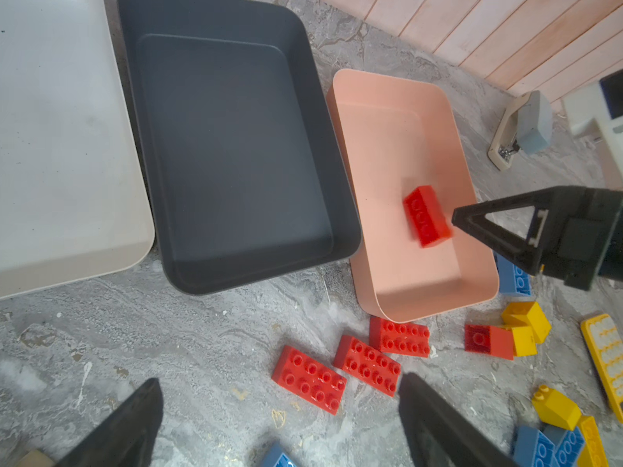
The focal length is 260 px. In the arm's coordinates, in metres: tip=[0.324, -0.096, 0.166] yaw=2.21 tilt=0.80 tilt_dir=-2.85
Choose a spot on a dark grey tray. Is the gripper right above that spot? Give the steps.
Dark grey tray: at (256, 216)
Where the gripper would land: (221, 349)
Error right in the image: about 0.027 m
Error up in the image: about 0.119 m
Image right, in the arm's axes = (cos(yaw), sin(yaw)) = (cos(2.21), sin(2.21)) = (-0.597, 0.803)
Image up, in the arm's axes = (-sin(yaw), cos(yaw)) = (-0.803, -0.597)
Move = error right * image right + error up * image up = 0.027 * (-0.597, 0.803) + 0.119 * (-0.803, -0.597) = (-0.112, -0.049) m
Target = tip + move = (0.324, -0.096) + (-0.112, -0.049) = (0.212, -0.145) m
Distance to move = sqrt((-0.112)^2 + (-0.049)^2) = 0.122 m
Lined up (within 0.02 m)? 0.122 >= 0.02, so no
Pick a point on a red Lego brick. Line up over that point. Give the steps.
Red Lego brick: at (305, 376)
Where the gripper would land: (221, 349)
Error right in the image: about 0.074 m
Error up in the image: about -0.023 m
Image right, in the arm's axes = (cos(yaw), sin(yaw)) = (cos(2.21), sin(2.21)) = (-0.597, 0.803)
Image up, in the arm's axes = (-sin(yaw), cos(yaw)) = (-0.803, -0.597)
Move = error right * image right + error up * image up = 0.074 * (-0.597, 0.803) + (-0.023) * (-0.803, -0.597) = (-0.026, 0.073) m
Target = tip + move = (0.324, -0.096) + (-0.026, 0.073) = (0.298, -0.023) m
Distance to move = sqrt((-0.026)^2 + 0.073^2) = 0.077 m
Lined up to begin with (within 0.02 m)? 0.077 >= 0.02, so no
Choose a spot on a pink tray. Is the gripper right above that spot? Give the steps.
Pink tray: at (393, 120)
Where the gripper would land: (221, 349)
Error right in the image: about 0.223 m
Error up in the image: about 0.275 m
Image right, in the arm's axes = (cos(yaw), sin(yaw)) = (cos(2.21), sin(2.21)) = (-0.597, 0.803)
Image up, in the arm's axes = (-sin(yaw), cos(yaw)) = (-0.803, -0.597)
Move = error right * image right + error up * image up = 0.223 * (-0.597, 0.803) + 0.275 * (-0.803, -0.597) = (-0.354, 0.015) m
Target = tip + move = (0.324, -0.096) + (-0.354, 0.015) = (-0.030, -0.081) m
Distance to move = sqrt((-0.354)^2 + 0.015^2) = 0.354 m
Lined up (within 0.02 m)? 0.354 >= 0.02, so no
